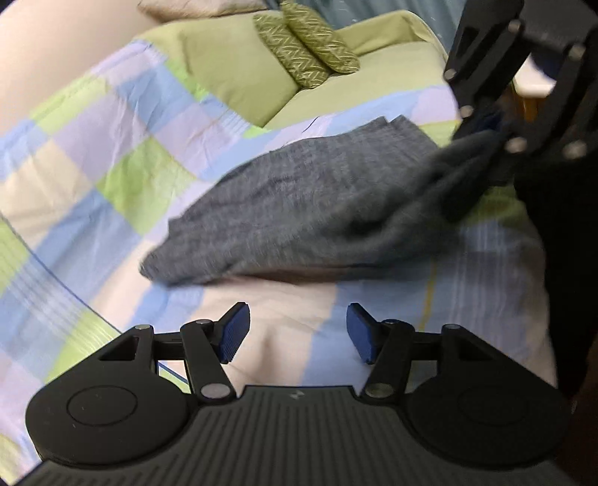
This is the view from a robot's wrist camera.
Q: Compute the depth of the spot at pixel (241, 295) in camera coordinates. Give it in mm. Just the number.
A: 225
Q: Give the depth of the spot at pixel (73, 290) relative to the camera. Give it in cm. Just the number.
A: 34.3
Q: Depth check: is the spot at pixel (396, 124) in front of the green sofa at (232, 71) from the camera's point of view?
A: Yes.
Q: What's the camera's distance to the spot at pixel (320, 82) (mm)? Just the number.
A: 868
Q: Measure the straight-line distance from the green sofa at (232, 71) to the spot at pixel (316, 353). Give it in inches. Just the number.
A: 30.7
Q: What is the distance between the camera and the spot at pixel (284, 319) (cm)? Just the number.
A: 18.5
